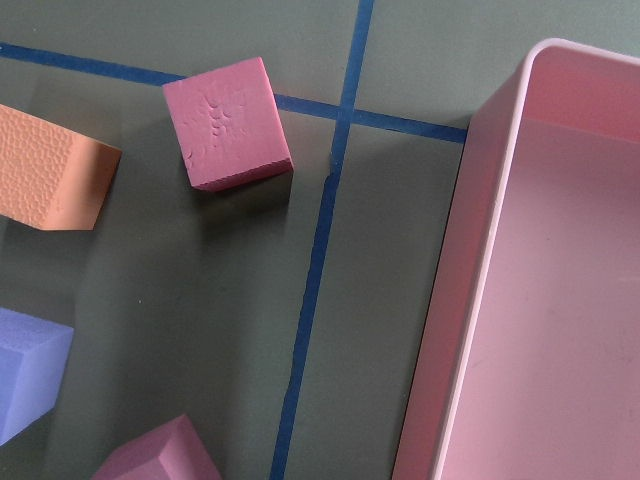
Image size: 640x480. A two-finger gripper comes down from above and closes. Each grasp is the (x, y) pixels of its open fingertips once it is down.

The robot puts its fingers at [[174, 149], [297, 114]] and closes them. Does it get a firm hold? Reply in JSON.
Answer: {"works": true}

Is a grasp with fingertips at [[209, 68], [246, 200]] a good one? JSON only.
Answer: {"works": true}

